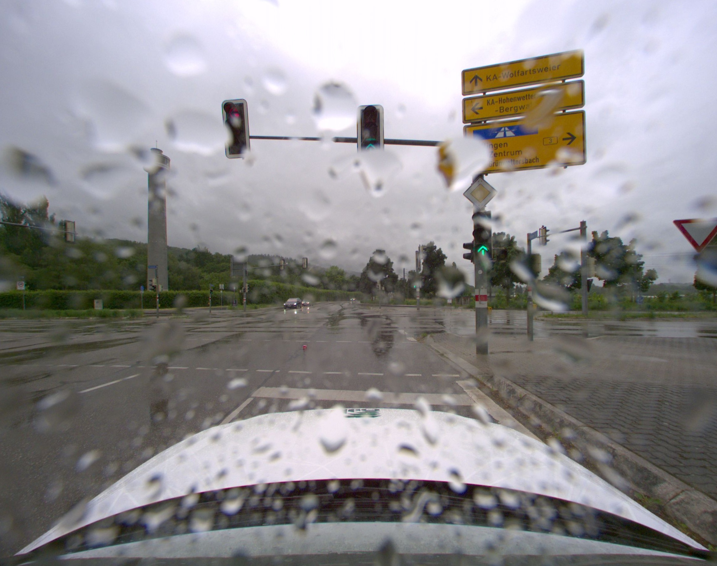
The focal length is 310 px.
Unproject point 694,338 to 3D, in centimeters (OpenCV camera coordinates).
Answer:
(1007, 165, 944)

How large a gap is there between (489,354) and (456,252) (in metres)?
2.61

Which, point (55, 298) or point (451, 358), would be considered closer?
point (451, 358)

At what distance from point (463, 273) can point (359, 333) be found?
213 inches

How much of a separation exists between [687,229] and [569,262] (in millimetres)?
50729

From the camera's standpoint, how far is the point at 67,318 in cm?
2536

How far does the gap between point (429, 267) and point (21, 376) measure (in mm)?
43365

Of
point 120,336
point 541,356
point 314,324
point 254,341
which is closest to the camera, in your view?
point 541,356

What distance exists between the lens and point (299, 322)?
1772cm

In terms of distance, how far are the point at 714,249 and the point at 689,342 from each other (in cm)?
3914

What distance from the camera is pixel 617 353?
7643 mm

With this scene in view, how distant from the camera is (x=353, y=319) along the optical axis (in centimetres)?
1908

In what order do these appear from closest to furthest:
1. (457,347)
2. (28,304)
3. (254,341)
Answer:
(457,347) → (254,341) → (28,304)

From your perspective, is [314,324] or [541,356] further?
[314,324]

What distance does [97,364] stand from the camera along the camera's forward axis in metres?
6.94

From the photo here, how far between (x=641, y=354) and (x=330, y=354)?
296 inches

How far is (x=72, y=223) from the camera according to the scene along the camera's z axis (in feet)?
59.1

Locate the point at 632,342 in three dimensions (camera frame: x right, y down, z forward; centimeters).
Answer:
(812, 175, 930)

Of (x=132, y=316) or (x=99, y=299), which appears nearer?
(x=132, y=316)

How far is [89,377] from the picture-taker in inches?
228

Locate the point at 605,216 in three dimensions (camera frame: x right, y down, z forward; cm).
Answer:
(592, -158, 759)

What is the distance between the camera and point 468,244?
26.1 ft

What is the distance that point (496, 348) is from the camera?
26.6 ft
